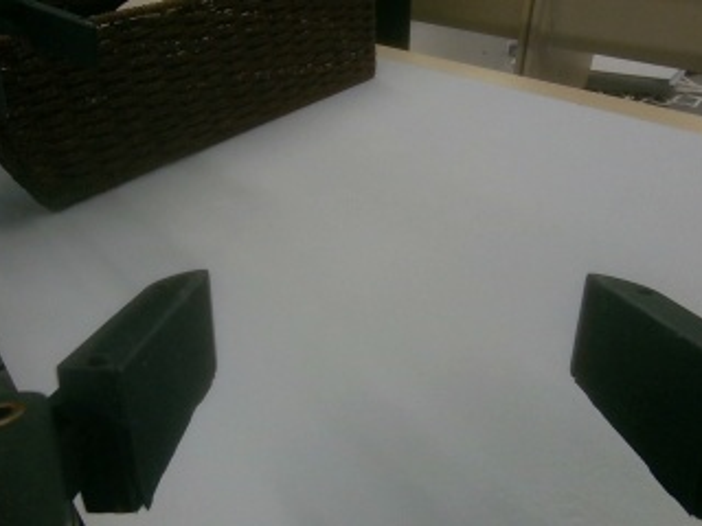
From this vantage point, how far off is the surface at (95, 224)? Roughly is fine. Answer: 350 mm
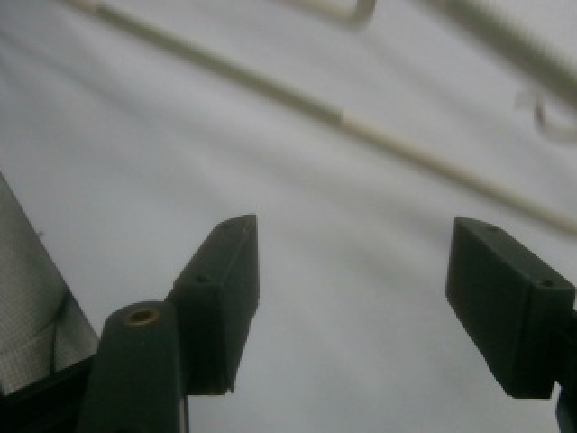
From this vantage point, how far off is the surface at (211, 186)? Roughly is fine. Answer: 229 mm
